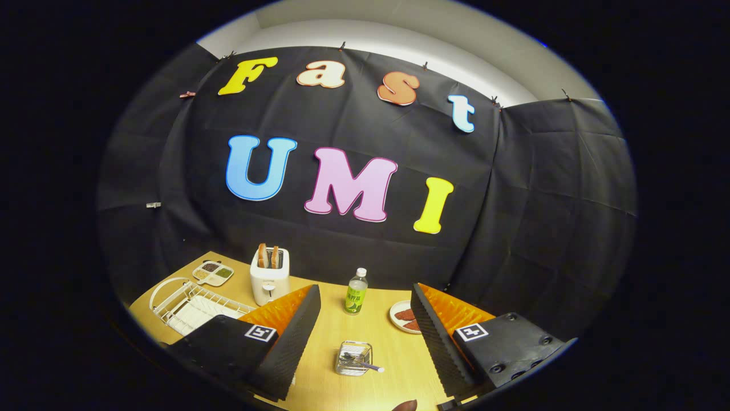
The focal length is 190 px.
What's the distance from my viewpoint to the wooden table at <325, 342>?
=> about 38.4 cm
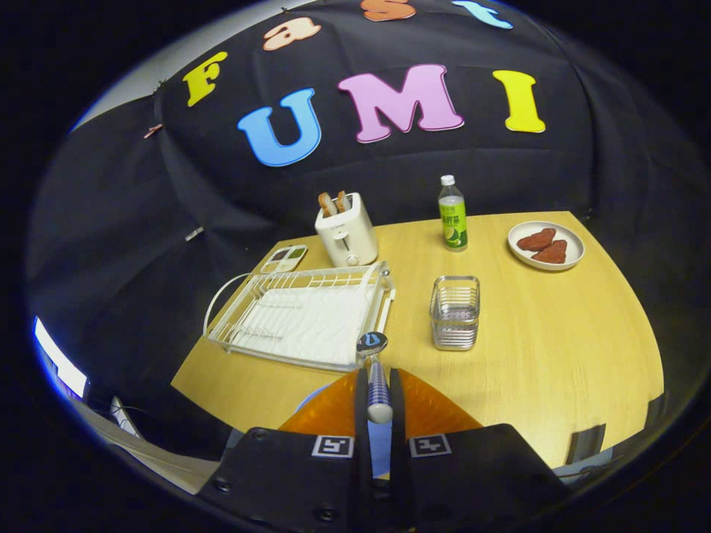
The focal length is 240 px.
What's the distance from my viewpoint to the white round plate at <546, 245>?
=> about 44.2 cm
